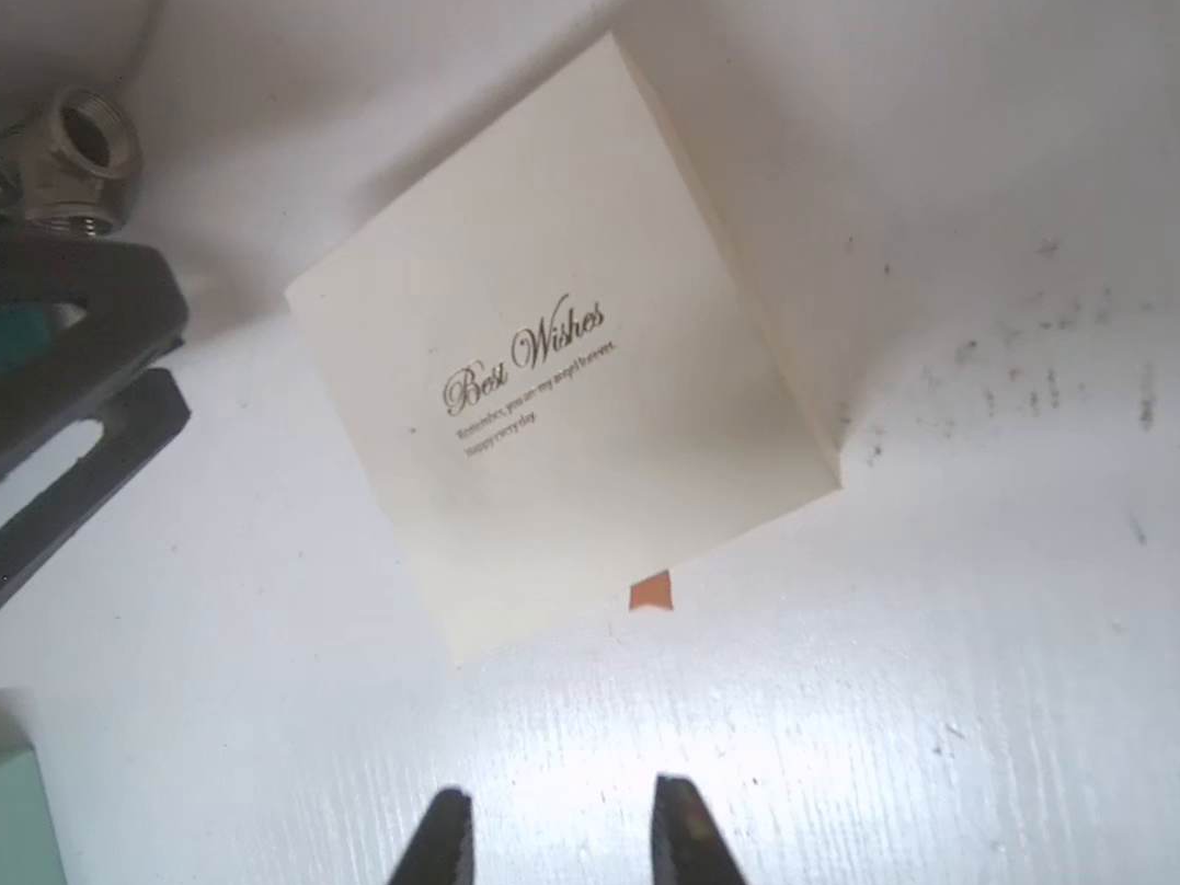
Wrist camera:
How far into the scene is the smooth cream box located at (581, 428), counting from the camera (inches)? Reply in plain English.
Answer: In this image, the depth of the smooth cream box located at (581, 428) is roughly 5.7 in.
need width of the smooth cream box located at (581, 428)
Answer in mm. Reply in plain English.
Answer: The estimated width of the smooth cream box located at (581, 428) is 84 mm.
